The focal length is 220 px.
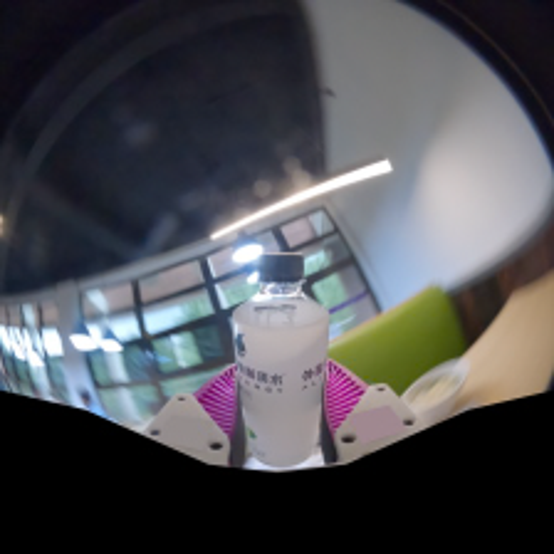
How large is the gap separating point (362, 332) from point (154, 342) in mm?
3188

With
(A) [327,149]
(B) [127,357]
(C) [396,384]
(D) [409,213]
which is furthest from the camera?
(B) [127,357]

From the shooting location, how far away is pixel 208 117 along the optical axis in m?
1.670

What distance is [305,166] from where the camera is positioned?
2710 mm

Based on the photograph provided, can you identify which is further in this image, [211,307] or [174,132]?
[211,307]

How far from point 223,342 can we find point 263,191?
2285 mm

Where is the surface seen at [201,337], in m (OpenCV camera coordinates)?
(-1.180, 0.949, 3.085)

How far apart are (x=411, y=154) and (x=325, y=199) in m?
2.452

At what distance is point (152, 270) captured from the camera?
3276 mm

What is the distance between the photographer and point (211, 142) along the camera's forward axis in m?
1.962

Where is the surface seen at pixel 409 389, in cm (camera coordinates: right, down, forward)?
(36.5, 31.7, 45.4)

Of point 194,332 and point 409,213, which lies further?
point 194,332

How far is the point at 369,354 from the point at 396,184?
56.77 inches

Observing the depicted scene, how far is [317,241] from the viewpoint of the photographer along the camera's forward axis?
358.7cm

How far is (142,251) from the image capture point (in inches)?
117.00

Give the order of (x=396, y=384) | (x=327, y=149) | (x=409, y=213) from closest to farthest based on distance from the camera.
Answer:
(x=396, y=384) < (x=409, y=213) < (x=327, y=149)

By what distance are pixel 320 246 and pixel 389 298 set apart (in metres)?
1.421

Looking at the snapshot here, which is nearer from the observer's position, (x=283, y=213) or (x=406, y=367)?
(x=406, y=367)

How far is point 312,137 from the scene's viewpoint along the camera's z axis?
227.5cm

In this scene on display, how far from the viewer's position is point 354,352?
45.36 inches

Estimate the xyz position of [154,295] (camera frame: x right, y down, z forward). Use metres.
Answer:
(-2.109, 0.336, 3.244)

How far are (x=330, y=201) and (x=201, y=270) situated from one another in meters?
2.486

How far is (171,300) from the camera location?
10.652 ft
